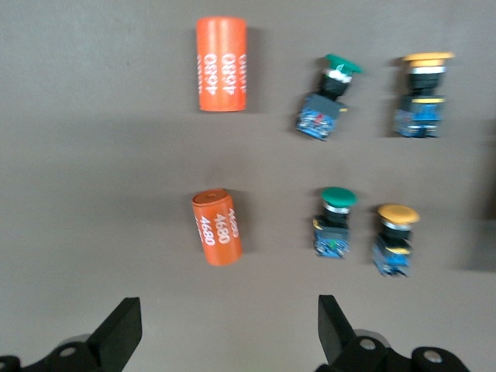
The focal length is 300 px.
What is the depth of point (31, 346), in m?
0.470
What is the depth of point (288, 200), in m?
0.360
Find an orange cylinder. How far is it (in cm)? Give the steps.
Location: (221, 35)
Opposite edges: (198, 63), (246, 63)
Apparent size = 246 - 198 = 48 px
Actual size ≈ 4.5 cm
Distance from the camera = focal length · actual size / apparent size = 300 · 4.5 / 48 = 28.1 cm
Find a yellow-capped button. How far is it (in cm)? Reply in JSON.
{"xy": [397, 213], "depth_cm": 33.4}
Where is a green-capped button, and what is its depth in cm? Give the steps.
Location: (338, 197)
Opposite edges: (322, 197), (356, 197)
Apparent size = 356 - 322 = 34 px
Actual size ≈ 3.8 cm
Distance from the camera = focal length · actual size / apparent size = 300 · 3.8 / 34 = 33.5 cm
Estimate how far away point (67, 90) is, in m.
0.329
